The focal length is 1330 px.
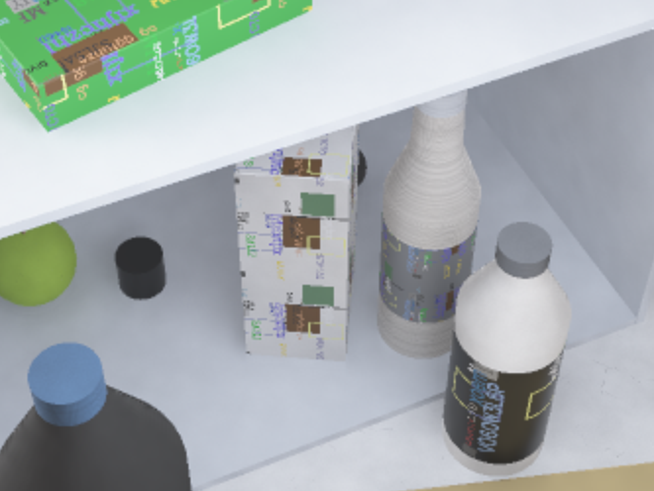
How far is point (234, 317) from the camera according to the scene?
0.932 metres

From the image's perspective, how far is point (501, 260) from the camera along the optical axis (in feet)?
2.410

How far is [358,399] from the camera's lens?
0.888m

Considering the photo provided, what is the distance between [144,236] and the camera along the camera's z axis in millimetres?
979

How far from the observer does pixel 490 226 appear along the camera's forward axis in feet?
3.236

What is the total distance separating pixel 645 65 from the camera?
2.669 ft
